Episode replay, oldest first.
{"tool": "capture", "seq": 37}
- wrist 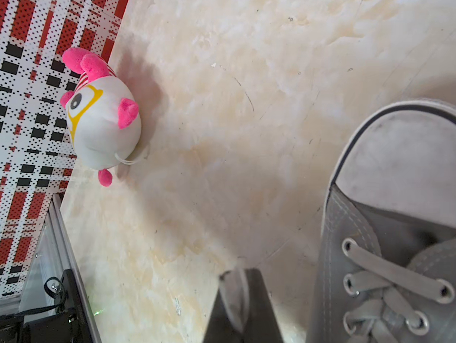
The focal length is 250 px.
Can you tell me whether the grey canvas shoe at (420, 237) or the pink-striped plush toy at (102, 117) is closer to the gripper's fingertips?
The grey canvas shoe.
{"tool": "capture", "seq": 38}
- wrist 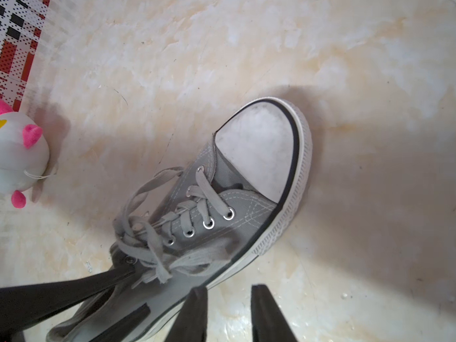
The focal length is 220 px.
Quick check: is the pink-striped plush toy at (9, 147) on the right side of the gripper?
No.
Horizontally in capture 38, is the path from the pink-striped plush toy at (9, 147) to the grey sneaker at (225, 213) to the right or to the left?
Right.
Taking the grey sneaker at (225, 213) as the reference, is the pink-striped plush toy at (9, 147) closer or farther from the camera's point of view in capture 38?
Farther.
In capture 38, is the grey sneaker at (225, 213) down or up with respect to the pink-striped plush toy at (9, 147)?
Down.
